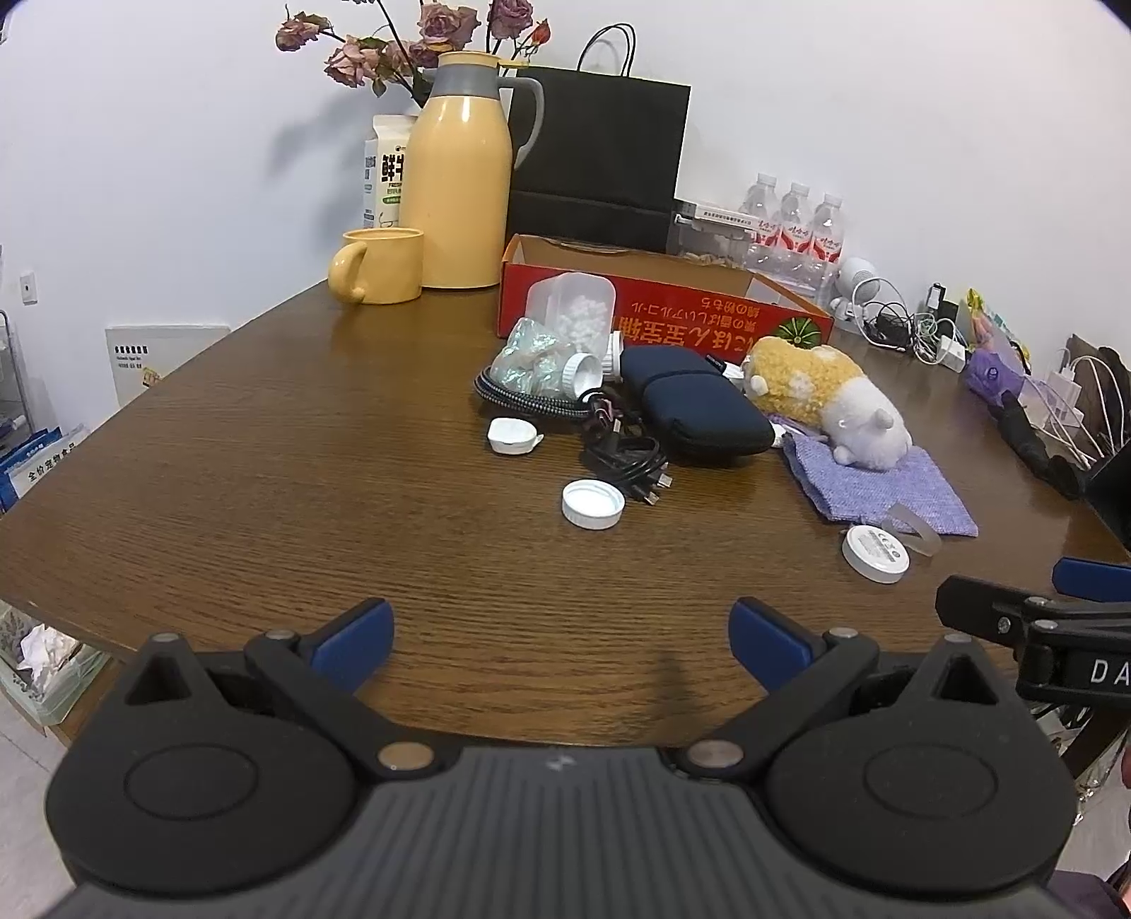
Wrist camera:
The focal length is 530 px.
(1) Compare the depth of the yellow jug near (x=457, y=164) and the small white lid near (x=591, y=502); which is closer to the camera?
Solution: small white lid
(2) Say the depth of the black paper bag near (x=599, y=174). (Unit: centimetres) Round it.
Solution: 67
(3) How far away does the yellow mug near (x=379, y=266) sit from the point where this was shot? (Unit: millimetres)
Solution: 520
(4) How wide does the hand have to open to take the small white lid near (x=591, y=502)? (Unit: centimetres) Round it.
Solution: 3
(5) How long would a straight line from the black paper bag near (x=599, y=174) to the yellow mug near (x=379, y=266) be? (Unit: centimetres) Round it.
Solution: 36
